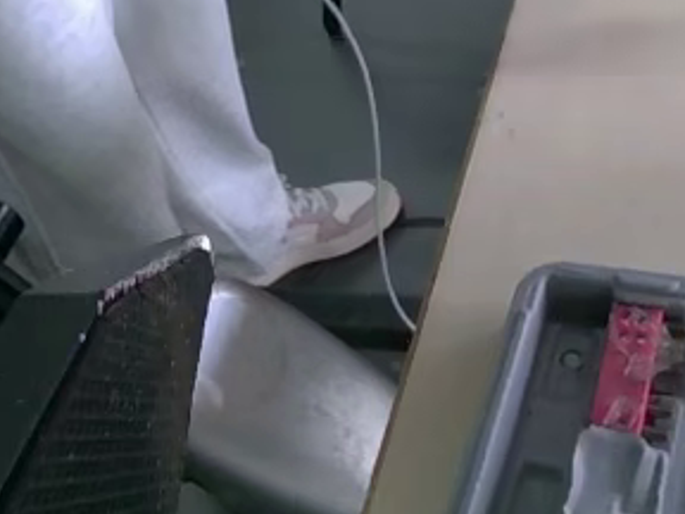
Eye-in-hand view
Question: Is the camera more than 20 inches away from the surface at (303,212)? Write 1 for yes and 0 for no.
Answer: 1

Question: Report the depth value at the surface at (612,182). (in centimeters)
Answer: Close to 36.3 centimeters.

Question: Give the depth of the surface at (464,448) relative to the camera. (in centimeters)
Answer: Somewhere near 31.4 centimeters.

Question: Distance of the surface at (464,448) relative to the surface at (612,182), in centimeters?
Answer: Best guess: 12.5 centimeters.

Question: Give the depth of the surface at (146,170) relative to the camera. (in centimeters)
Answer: I'd say 98.9 centimeters.

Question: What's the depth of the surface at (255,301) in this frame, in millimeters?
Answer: 476 millimeters, roughly.

